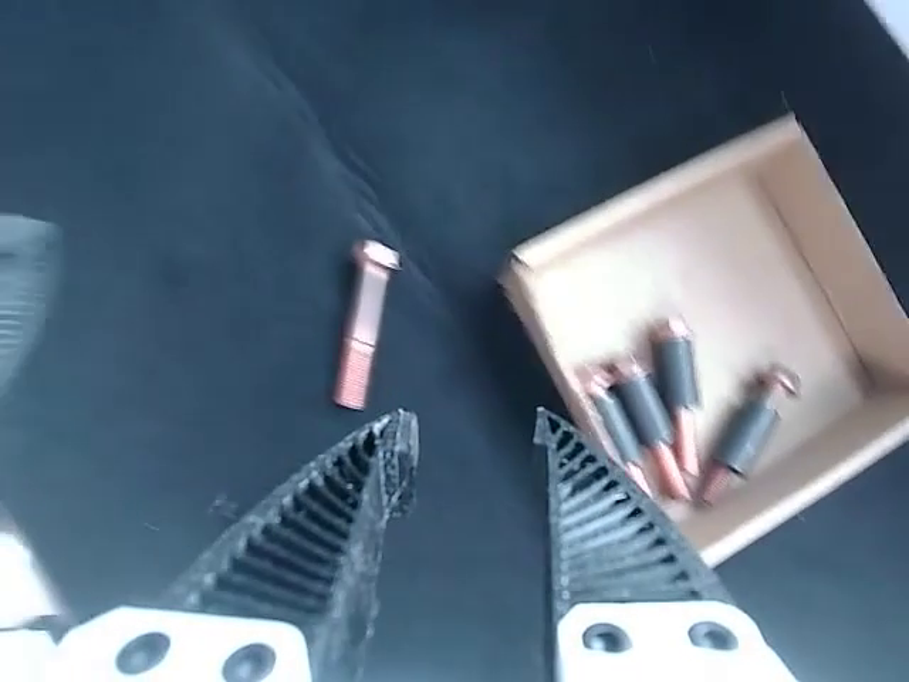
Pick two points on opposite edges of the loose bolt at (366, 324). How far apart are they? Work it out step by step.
Physical size ≈ 8.1 cm
Edges: (355, 408), (377, 242)
Size in pixels = √((377 − 355)² + (408 − 242)²) = 167 px
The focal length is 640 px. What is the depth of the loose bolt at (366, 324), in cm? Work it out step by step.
Depth = focal length × physical size ÷ size in pixels = 640 × 8.1 ÷ 167 = 31.0 cm
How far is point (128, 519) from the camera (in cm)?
28.8
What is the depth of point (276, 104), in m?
0.320
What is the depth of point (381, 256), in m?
0.312
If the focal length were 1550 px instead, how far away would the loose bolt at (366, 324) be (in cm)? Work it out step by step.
Depth = focal length × physical size ÷ size in pixels = 1550 × 8.1 ÷ 167 = 75.2 cm
